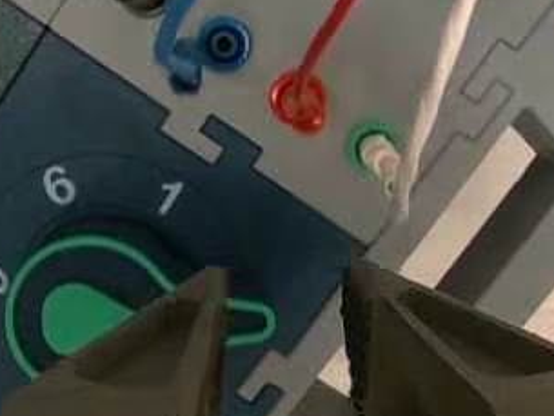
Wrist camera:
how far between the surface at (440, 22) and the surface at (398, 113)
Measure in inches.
Best guess: 1 inch.
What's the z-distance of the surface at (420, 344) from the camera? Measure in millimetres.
Depth: 100 millimetres.
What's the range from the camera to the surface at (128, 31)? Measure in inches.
Close to 7 inches.
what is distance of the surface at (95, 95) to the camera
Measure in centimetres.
I'd say 19 centimetres.
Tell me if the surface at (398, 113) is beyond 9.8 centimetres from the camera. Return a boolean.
true
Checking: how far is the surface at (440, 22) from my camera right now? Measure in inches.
That's 7 inches.
